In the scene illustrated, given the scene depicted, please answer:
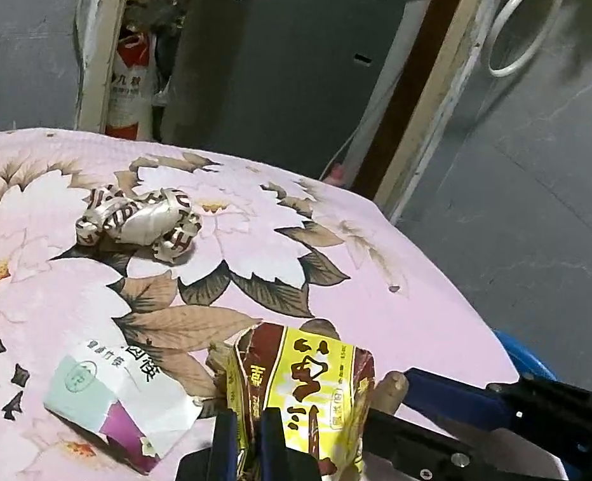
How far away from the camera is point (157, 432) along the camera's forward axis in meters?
0.118

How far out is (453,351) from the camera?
0.207 meters

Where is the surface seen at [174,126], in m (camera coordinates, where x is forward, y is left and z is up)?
(1.310, 0.415, 0.422)

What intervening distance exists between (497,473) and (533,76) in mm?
930

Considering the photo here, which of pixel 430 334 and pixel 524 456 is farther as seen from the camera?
pixel 430 334

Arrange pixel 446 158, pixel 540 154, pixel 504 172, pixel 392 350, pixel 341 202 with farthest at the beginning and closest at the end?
pixel 446 158
pixel 504 172
pixel 540 154
pixel 341 202
pixel 392 350

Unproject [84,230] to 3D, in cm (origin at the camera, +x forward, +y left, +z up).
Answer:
(16.7, 9.9, 0.8)

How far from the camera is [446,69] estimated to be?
2.609 feet

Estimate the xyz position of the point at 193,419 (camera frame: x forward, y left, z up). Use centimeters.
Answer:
(13.3, 3.8, -6.7)

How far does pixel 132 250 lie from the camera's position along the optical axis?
0.181m

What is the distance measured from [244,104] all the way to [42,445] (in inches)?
40.38

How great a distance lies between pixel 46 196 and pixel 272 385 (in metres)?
0.161

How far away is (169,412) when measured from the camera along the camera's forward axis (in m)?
0.127

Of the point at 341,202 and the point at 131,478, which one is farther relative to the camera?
the point at 341,202

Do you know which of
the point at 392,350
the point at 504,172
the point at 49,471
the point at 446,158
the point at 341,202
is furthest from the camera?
the point at 446,158

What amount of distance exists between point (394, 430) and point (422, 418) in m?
0.041

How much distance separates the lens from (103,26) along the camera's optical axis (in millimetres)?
468

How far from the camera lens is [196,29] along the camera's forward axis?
1135mm

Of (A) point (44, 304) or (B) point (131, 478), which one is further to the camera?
(A) point (44, 304)

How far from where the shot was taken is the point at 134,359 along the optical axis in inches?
4.95

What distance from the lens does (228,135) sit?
106.5 centimetres

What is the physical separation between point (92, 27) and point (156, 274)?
49.5 cm

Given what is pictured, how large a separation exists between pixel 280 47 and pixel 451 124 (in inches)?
18.72
